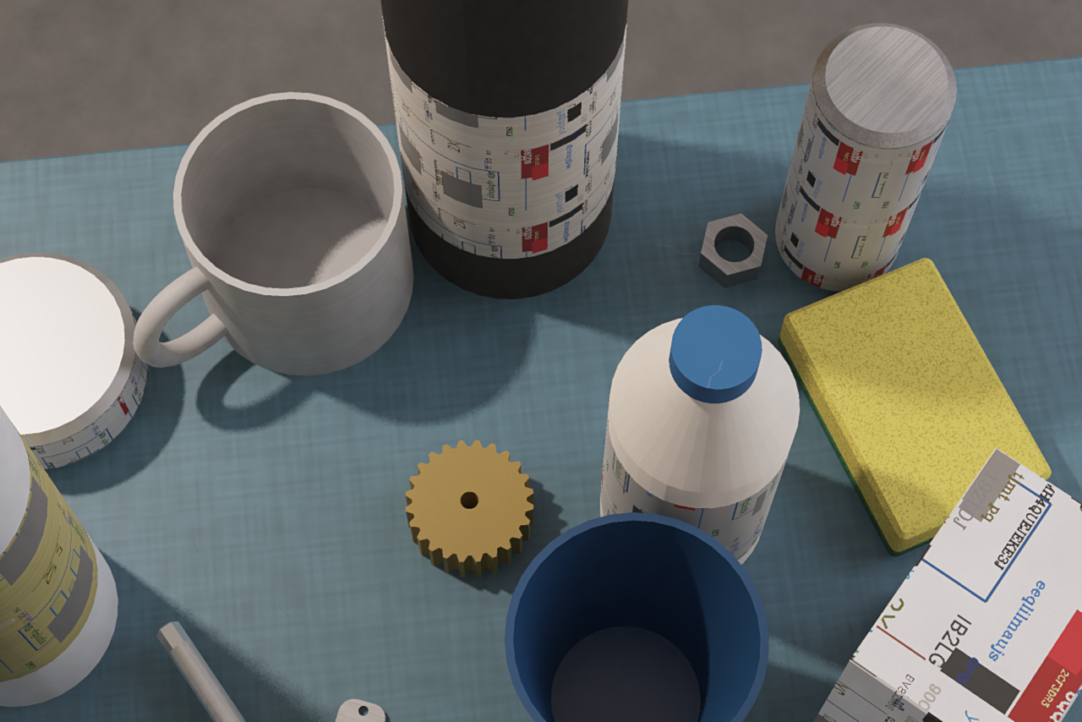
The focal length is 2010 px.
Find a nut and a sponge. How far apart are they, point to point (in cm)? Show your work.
Nut: pixel (740, 234), depth ≈ 85.3 cm
Sponge: pixel (904, 398), depth ≈ 80.4 cm
Offset across the image ≈ 9.2 cm
Depth offset = 85.3 - 80.4 = 4.9 cm
Distance = √(offset across the image² + depth offset²) = √(9.2² + 4.9²) = 10.4 cm
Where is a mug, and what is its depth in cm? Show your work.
Location: (285, 229)
Opposite edges: (269, 370), (286, 92)
Apparent span = √((286 - 269)² + (370 - 92)²) = 279 px
Actual span ≈ 11.6 cm
Distance = focal length × actual span / apparent span = 2010 × 11.6 / 279 = 83.6 cm
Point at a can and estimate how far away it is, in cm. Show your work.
Location: (863, 154)
Opposite edges: (797, 137), (926, 177)
Apparent span = √((926 - 797)² + (177 - 137)²) = 135 px
Actual span ≈ 5.1 cm
Distance = focal length × actual span / apparent span = 2010 × 5.1 / 135 = 75.9 cm
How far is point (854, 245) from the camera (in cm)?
80.5
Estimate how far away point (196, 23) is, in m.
1.69
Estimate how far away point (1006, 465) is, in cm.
64.7
